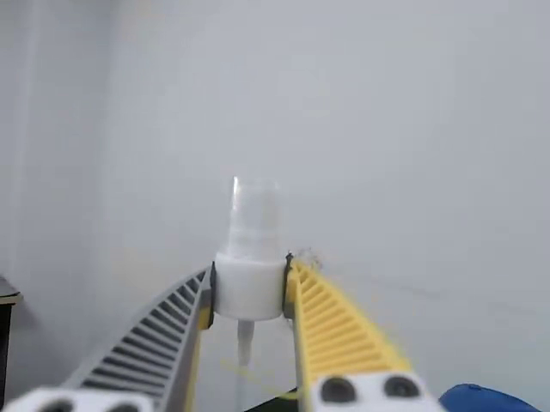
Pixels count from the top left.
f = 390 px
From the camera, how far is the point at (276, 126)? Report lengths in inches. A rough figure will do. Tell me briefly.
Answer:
It's roughly 27 in from the lens.
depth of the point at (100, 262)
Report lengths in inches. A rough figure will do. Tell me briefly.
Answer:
The camera is 40 in from the point at (100, 262).
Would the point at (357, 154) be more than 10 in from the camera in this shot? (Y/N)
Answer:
Y
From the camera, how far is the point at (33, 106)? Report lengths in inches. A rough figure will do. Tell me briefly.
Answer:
Depth: 44 in.
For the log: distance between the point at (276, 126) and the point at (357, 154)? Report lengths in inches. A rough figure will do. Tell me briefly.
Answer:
About 6 in, straight-line.
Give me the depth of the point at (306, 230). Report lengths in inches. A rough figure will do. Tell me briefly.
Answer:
Close to 25 in.
